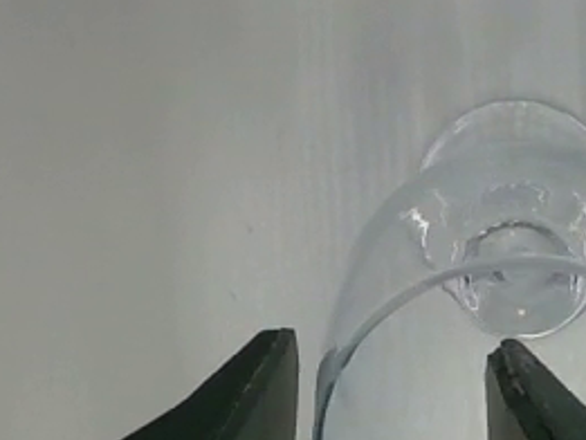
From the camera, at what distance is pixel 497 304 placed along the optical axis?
1.011 feet

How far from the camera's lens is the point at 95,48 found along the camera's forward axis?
1.072 ft

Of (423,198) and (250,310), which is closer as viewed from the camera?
(423,198)

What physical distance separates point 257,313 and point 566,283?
0.115 m

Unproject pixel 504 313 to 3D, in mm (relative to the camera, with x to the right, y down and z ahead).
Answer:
(76, 33, 308)

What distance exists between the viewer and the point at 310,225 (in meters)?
0.322

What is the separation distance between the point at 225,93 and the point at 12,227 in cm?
10.3

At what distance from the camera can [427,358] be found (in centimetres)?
31.9

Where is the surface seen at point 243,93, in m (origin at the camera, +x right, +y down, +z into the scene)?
(-0.017, -0.045, 0.317)

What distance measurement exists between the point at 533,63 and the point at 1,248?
0.703ft

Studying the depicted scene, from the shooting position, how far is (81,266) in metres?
0.348

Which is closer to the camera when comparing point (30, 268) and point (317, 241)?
point (317, 241)

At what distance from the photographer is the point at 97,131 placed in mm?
334

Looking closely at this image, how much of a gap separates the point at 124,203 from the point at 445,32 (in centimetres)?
13.5

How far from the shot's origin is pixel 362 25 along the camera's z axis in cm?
30.2

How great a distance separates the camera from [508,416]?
4.55 inches
